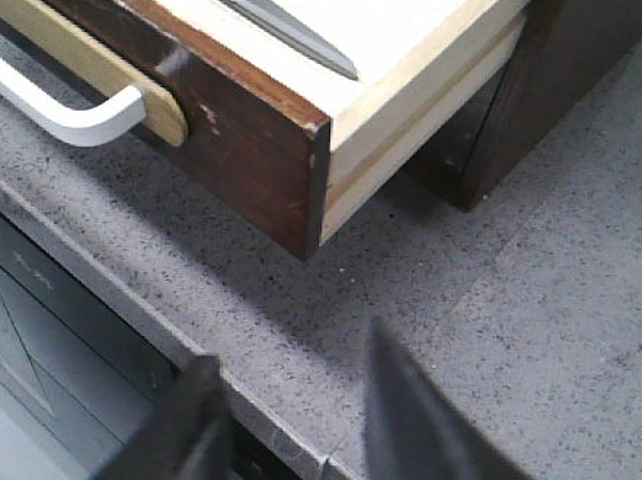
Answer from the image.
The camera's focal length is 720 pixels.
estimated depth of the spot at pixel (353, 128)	0.235m.
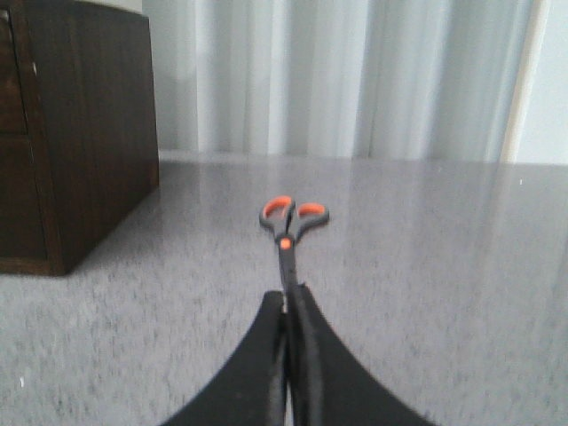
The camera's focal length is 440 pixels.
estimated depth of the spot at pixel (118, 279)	0.359m.
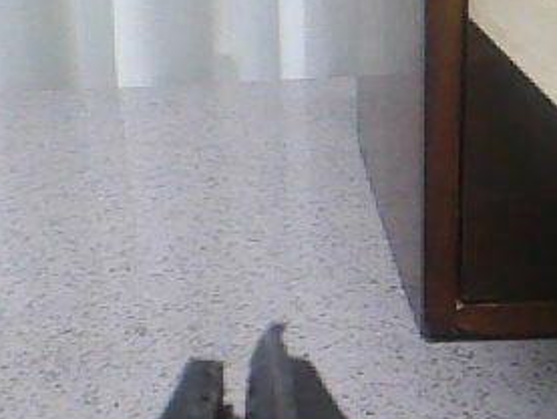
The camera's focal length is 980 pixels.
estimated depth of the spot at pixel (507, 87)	0.324m.
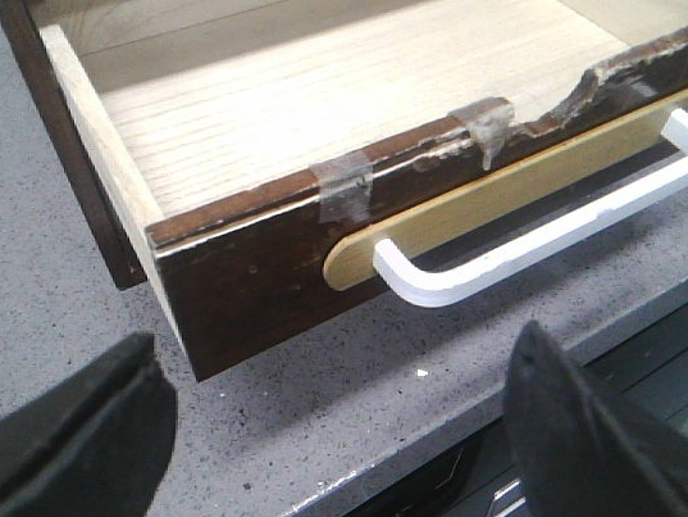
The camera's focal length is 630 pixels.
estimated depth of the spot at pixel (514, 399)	0.109m.
